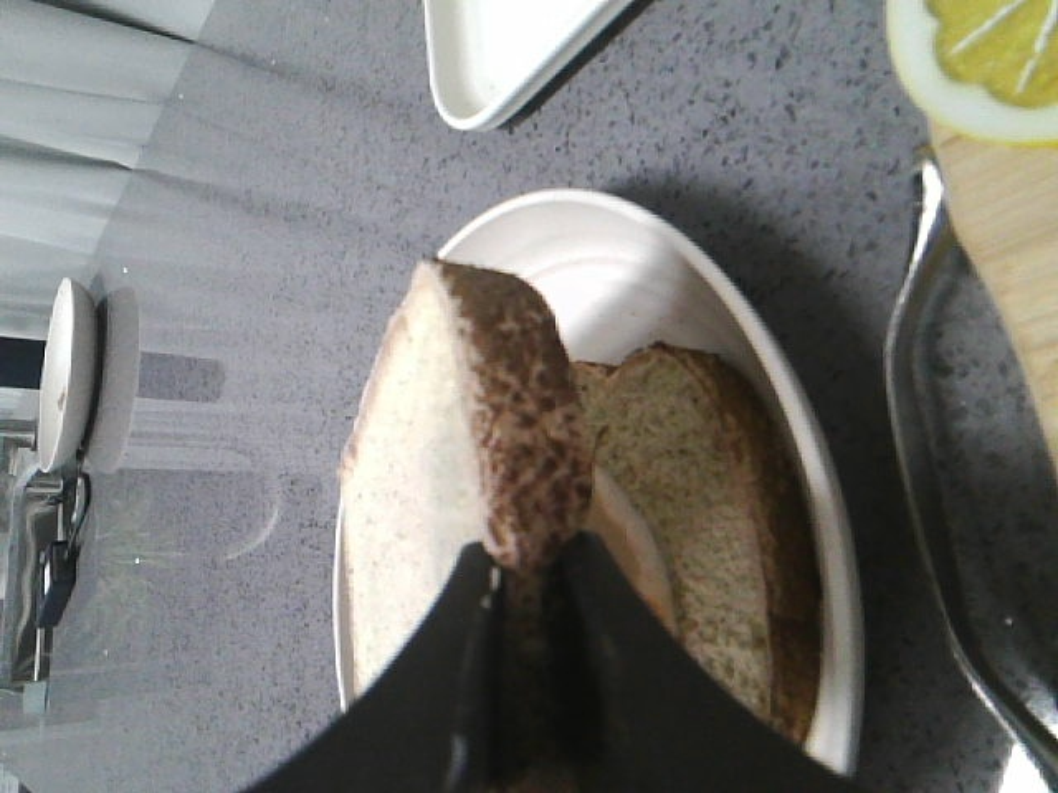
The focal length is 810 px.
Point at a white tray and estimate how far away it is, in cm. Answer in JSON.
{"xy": [498, 50], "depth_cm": 27.9}
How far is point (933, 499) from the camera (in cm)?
14.0
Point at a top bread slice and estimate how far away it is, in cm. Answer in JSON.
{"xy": [688, 441], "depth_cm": 16.3}
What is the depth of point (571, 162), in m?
0.241
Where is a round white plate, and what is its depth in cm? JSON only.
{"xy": [71, 387], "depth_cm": 84.4}
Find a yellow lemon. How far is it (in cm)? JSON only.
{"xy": [976, 61], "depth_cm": 12.9}
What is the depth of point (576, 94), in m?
0.243
